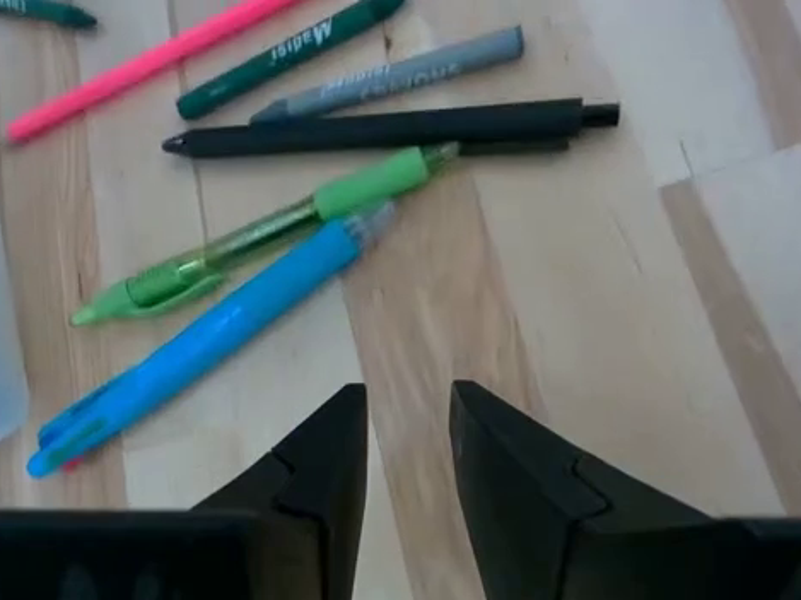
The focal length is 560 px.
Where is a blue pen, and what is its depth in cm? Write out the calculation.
Position in the image: (154, 382)
Opposite edges: (27, 469), (394, 207)
Apparent span = √((394 − 27)² + (469 − 207)²) = 451 px
Actual span ≈ 14.7 cm
Distance from the camera = focal length × actual span ÷ apparent span = 560 × 14.7 ÷ 451 = 18.3 cm
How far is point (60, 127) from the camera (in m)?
0.219
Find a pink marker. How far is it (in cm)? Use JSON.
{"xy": [226, 24], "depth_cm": 19.6}
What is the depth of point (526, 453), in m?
0.074
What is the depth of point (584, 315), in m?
0.145
